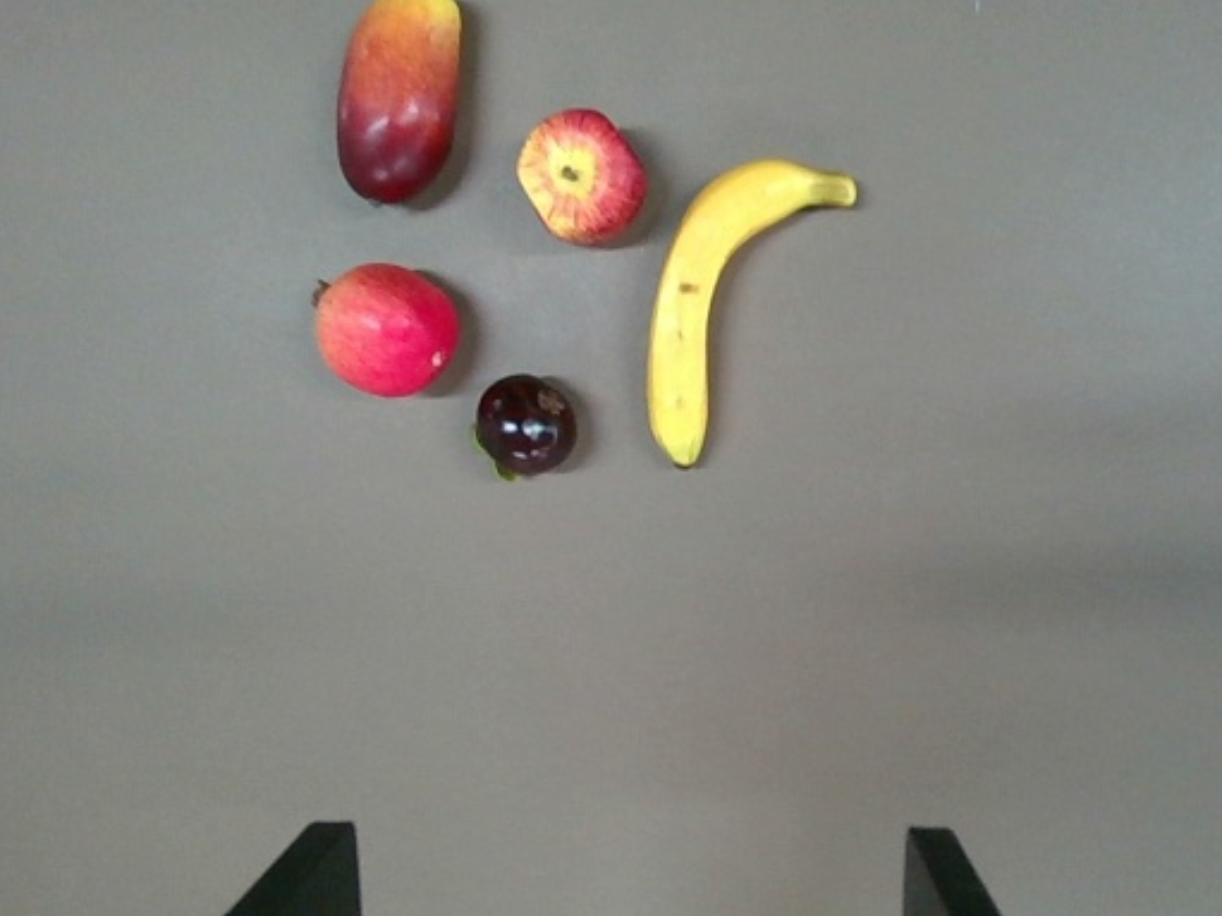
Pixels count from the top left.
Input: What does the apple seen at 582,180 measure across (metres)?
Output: 0.062 meters
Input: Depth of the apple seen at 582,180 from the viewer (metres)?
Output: 0.498 meters
